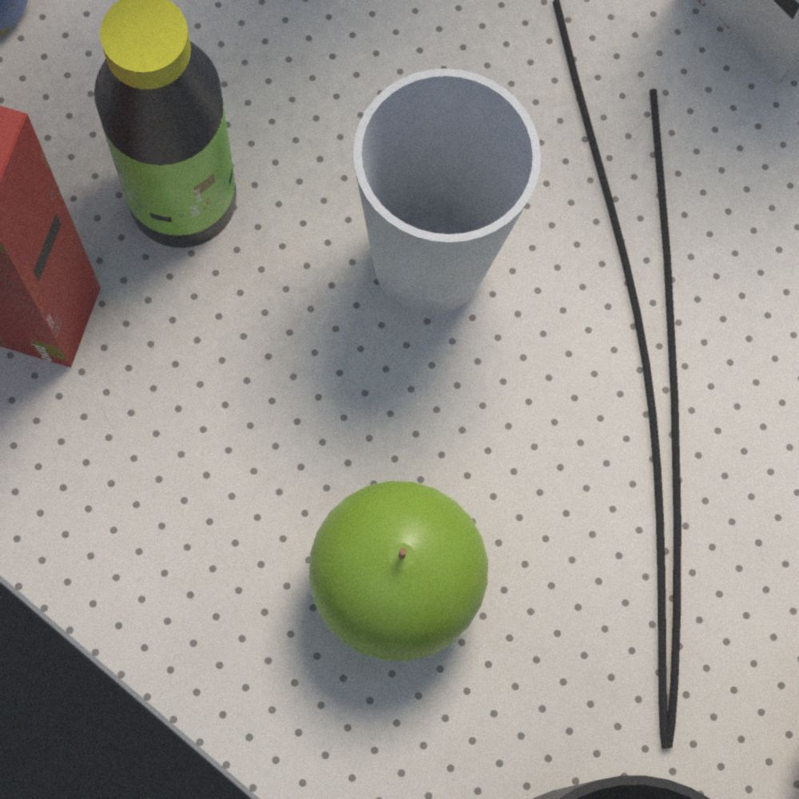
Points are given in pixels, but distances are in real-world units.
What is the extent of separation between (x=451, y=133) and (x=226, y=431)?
154 millimetres

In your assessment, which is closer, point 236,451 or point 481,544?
point 481,544

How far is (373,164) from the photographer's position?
0.616m

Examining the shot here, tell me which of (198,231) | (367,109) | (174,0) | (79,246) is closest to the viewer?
(367,109)

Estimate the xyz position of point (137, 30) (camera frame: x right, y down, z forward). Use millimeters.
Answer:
(-90, -127, 552)

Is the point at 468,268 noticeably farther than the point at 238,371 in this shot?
No

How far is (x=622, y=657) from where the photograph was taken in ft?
2.126

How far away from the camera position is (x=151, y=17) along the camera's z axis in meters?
0.553

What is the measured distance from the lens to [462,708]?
640mm

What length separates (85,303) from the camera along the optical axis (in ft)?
2.174

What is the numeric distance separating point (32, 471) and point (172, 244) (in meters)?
0.112

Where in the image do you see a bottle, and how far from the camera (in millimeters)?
[164,124], 579 millimeters

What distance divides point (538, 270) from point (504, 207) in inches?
2.53

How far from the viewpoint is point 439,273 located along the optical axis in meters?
0.616

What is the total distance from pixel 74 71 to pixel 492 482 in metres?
0.258

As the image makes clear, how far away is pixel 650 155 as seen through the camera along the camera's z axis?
707 mm

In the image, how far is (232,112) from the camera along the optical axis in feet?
2.312

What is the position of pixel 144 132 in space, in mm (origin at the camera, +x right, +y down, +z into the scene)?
(-92, -97, 582)
